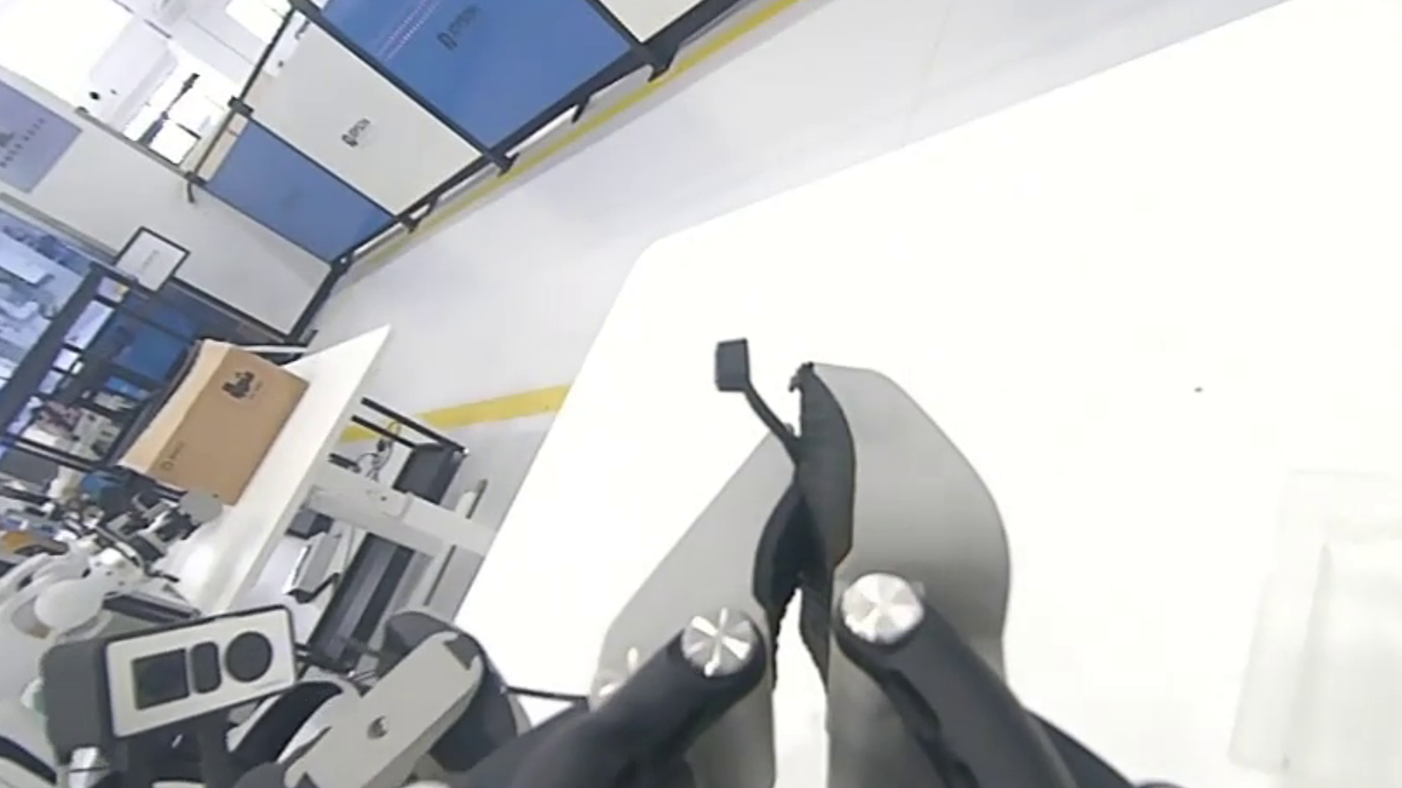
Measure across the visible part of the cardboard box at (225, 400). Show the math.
Real span ≈ 29.0 cm
Edge pixels: (173, 487), (254, 354)
Apparent span = √((254 − 173)² + (487 − 354)²) = 156 px
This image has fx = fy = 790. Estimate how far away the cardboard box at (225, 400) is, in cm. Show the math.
Depth = focal length × real span / apparent span = 790 × 29.0 / 156 = 146.9 cm
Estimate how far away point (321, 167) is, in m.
4.133
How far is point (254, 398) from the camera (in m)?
1.539
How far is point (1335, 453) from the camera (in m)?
0.278
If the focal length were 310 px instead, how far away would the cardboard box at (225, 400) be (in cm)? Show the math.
Depth = focal length × real span / apparent span = 310 × 29.0 / 156 = 57.6 cm
